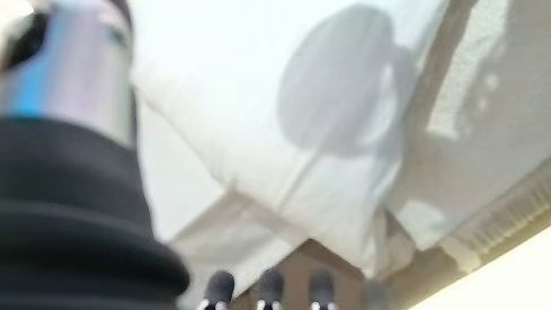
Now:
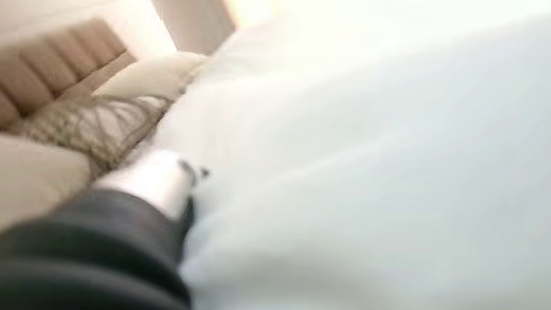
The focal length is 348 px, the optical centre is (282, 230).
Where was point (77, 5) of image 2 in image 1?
out of view
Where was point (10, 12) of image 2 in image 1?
out of view
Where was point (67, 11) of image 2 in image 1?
out of view
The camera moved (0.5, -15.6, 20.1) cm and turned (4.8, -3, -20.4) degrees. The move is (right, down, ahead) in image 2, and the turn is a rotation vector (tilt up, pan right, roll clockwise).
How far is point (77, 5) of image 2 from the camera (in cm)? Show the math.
Same point in image 1: out of view, so can't triangulate
Estimated depth: about 180.5 cm
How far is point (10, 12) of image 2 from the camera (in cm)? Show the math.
Same point in image 1: out of view, so can't triangulate
Estimated depth: about 140.6 cm
